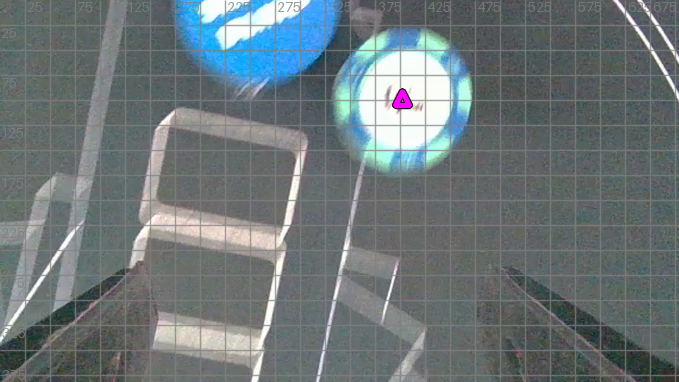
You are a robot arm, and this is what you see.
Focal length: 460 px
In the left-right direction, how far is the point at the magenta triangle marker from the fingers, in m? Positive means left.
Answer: -0.026
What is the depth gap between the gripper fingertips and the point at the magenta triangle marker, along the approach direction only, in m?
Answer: 0.058
